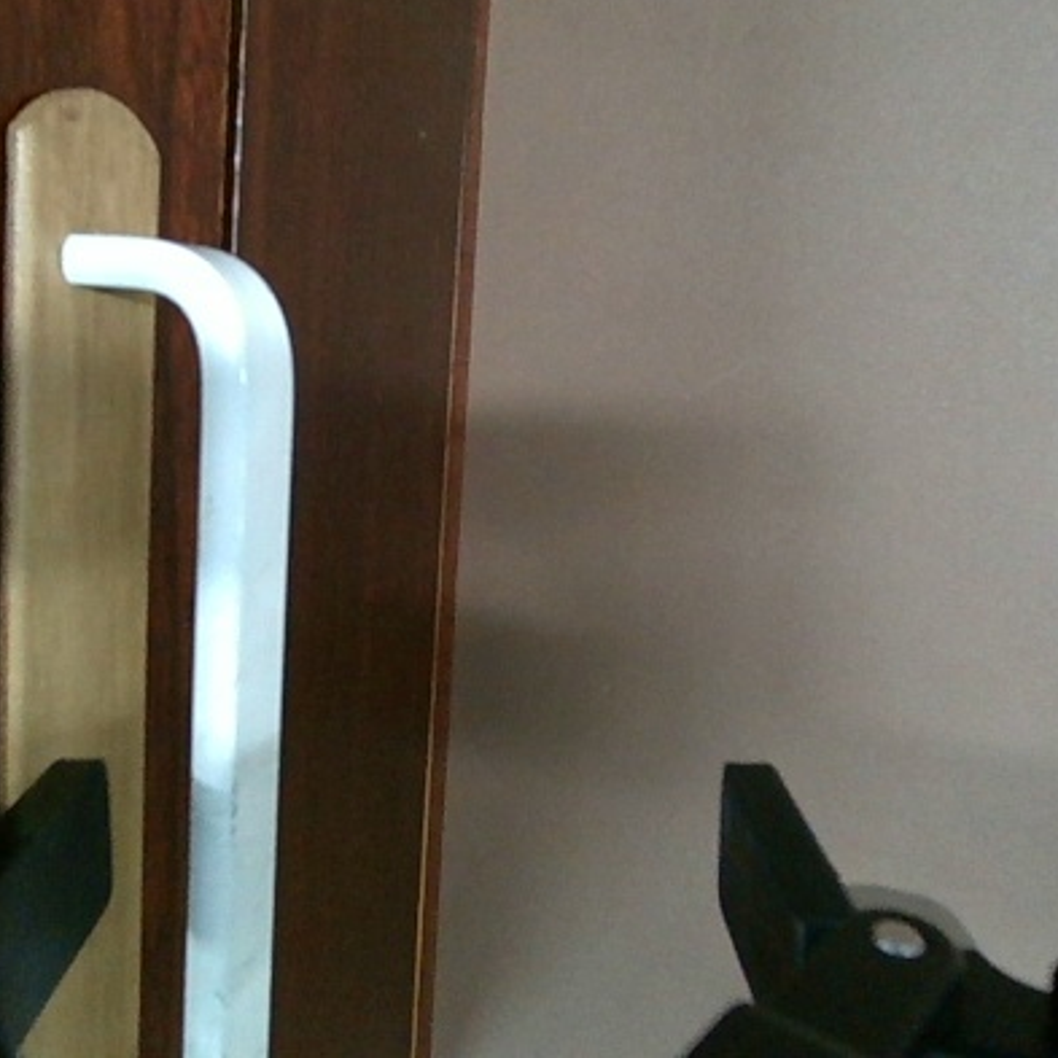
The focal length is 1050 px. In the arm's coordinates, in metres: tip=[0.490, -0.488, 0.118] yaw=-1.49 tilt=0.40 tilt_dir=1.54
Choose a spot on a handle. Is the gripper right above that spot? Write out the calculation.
Handle: pixel (235, 316)
Going straight down, the gripper lands at: (626, 628)
Gap right in the picture ≈ -0.013 m
Gap up in the picture ≈ 0.077 m
Picture right, in the arm's axes = (cos(yaw), sin(yaw)) = (cos(-1.49), sin(-1.49)) = (0.081, -0.997)
Picture up, in the arm's axes = (-sin(yaw), cos(yaw)) = (0.997, 0.081)
Move = gap right × picture right + gap up × picture up = -0.013 × (0.081, -0.997) + 0.077 × (0.997, 0.081) = (0.076, 0.019) m
New position = tip + move = (0.490, -0.488) + (0.076, 0.019) = (0.566, -0.469) m
Length of the move = √(0.076² + 0.019²) = 0.078 m
Lined up (within 0.02 m)? 0.078 ≥ 0.02, so no
